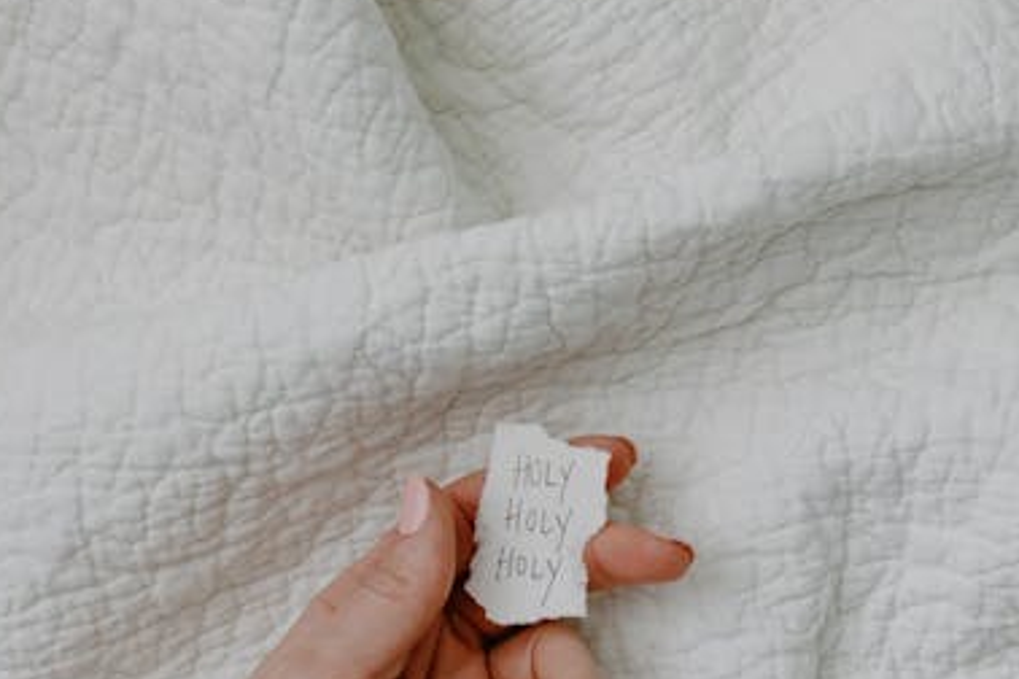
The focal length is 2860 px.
Q1. Does a 2 centimetres opening suffice to grasp the small white paper at 537,526 across its width?
A1. no

Q2. What's the overall length of the small white paper at 537,526?
A2. 4.9 centimetres

Q3. How far away does the small white paper at 537,526 sit from the point where this was shot?
A3. 74.5 centimetres

